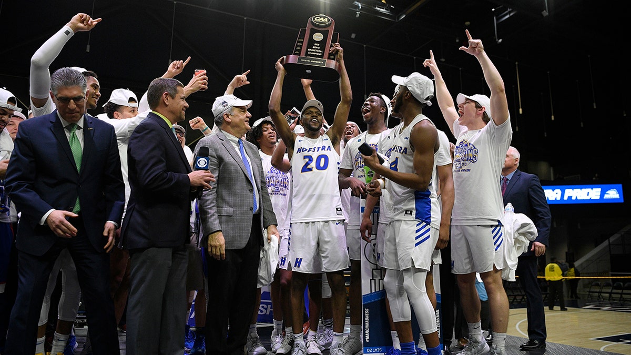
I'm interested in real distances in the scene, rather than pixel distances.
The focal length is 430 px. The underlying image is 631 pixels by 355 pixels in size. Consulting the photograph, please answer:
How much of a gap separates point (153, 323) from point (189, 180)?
796 mm

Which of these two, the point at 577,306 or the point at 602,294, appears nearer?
the point at 577,306

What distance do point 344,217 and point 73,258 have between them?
1.89 metres

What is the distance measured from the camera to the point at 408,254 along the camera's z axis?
8.84 ft

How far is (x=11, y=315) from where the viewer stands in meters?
2.18

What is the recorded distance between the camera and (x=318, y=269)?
10.9ft

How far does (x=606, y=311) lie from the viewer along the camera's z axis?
8461 millimetres

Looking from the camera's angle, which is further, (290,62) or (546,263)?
(546,263)

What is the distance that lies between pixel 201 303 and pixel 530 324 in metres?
2.83

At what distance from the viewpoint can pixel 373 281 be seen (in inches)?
132

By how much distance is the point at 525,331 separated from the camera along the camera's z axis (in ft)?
18.7

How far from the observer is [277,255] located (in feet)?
10.3

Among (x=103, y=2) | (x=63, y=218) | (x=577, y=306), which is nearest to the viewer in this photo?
(x=63, y=218)

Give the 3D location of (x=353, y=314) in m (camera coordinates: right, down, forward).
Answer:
(0.31, 1.11, 3.49)

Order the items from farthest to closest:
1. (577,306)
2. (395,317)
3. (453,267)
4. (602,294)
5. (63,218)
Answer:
1. (602,294)
2. (577,306)
3. (453,267)
4. (395,317)
5. (63,218)

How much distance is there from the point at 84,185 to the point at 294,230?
5.03 ft

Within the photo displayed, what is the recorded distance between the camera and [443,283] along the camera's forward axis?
3.80 m

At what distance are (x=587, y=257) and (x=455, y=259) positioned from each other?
621 inches

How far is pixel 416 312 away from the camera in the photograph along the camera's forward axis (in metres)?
2.70

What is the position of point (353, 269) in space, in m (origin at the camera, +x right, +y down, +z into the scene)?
(0.32, 0.77, 3.62)

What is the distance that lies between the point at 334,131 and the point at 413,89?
103 cm

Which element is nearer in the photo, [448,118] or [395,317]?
[395,317]

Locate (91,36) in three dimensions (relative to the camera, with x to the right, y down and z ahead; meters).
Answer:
(-3.99, -2.51, 7.70)
